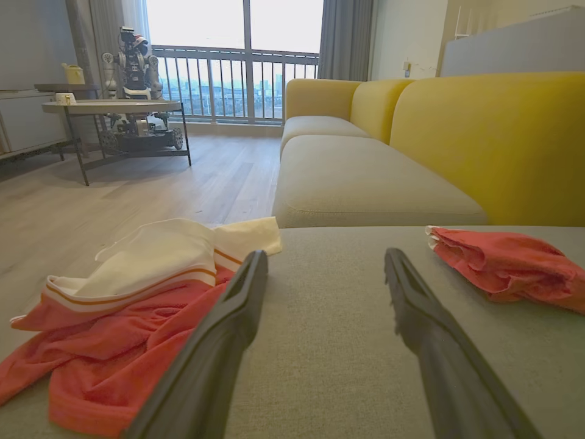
Between the yellow backrest at (518, 140) and the low table at (110, 110), which is nearer the lens?

yellow backrest

What's the camera's distance to point (267, 185), in metres? Roughly is fine. Number only.

2.0

Which one is more in the foreground, point (145, 28) or point (44, 397)?

point (44, 397)

What's the z-distance of point (210, 158) from the camera, in metres? Roughly is fine. Number only.

2.7

